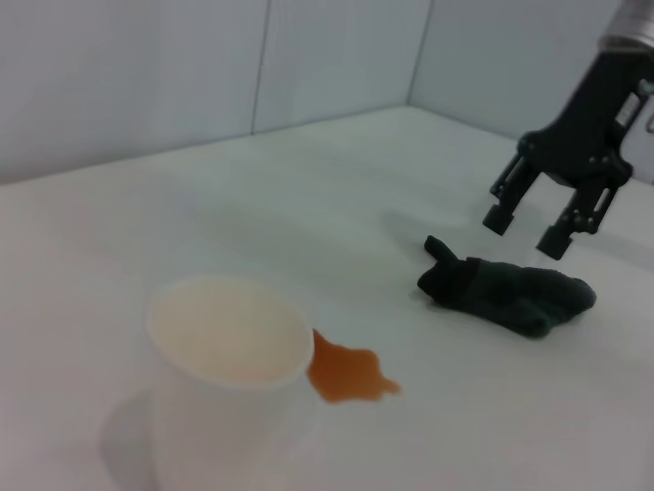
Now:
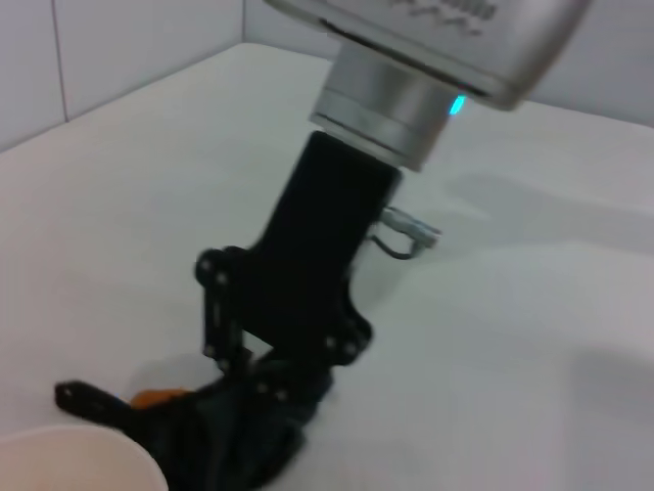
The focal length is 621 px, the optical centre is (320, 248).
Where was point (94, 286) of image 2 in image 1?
[255, 246]
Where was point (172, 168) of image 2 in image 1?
[329, 181]
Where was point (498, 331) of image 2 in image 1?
[606, 359]
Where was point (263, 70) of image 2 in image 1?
[420, 127]
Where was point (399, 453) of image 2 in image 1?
[492, 419]
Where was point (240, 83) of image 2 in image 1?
[398, 133]
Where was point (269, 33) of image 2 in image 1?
[431, 99]
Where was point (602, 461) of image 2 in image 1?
out of view
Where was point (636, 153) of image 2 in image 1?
out of view
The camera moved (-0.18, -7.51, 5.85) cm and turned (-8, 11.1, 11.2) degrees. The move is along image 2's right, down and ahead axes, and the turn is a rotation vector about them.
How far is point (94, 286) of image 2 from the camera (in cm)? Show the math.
Match in image 1: (255, 246)
Lens distortion: small
Without the rotation = (255, 246) rotated by (8, -11.1, -11.2) degrees = (121, 183)
Shift in y = 183 - 286 = -103 px
Pixels from centre = 183 - 248 = -65 px
Depth = (focal length * move down - pixels from centre * move ahead) / shift = (621 * (-7.51) - (-65) * 5.85) / (-103) = (-4663.71 - (-380.25)) / (-103) = -4283.46 / (-103) = 41.6 cm
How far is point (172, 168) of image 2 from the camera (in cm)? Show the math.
Match in image 1: (329, 181)
Lens distortion: small
Without the rotation = (329, 181) rotated by (8, -11.1, -11.2) degrees = (184, 101)
Shift in y = 101 - 168 = -67 px
Pixels from centre = 101 - 248 = -147 px
Depth = (focal length * move down - pixels from centre * move ahead) / shift = (621 * (-7.51) - (-147) * 5.85) / (-67) = (-4663.71 - (-859.95)) / (-67) = -3803.76 / (-67) = 56.8 cm
